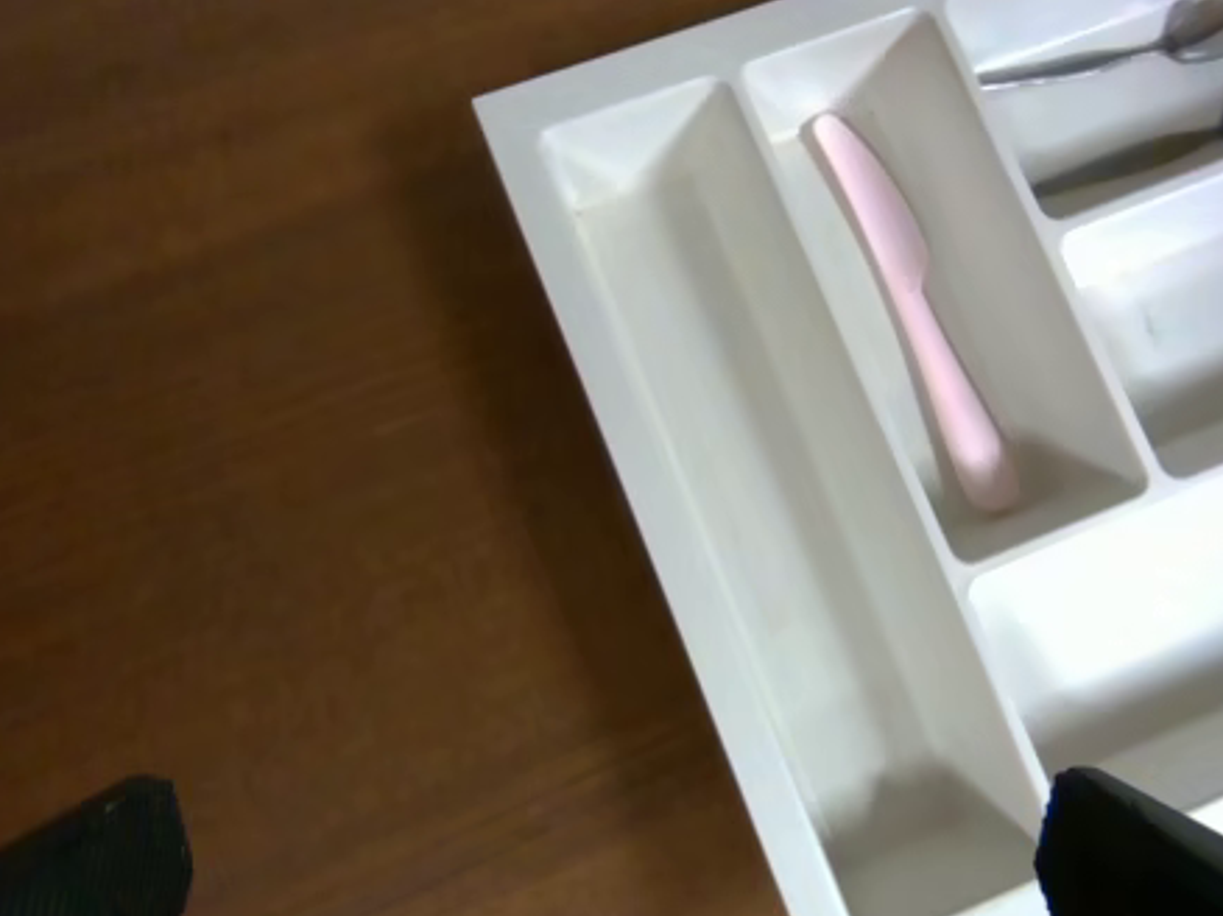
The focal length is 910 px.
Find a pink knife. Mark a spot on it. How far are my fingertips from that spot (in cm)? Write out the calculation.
Where the fingertips would meet: at (611, 823), depth ≈ 9.5 cm
Pink knife: at (880, 210), depth ≈ 37.0 cm
Forward = object depth - fingertip depth = 37.0 - 9.5 = 27.5 cm
Right of the fingertips ≈ 10.8 cm
Down from the fingertips ≈ -15.3 cm
Total distance = sqrt(forward^2 + right^2 + down^2) = sqrt(27.5^2 + 10.8^2 + (-15.3)^2) = 33.3 cm
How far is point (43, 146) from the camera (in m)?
0.366
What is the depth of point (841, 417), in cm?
33.4
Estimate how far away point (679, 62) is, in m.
0.328
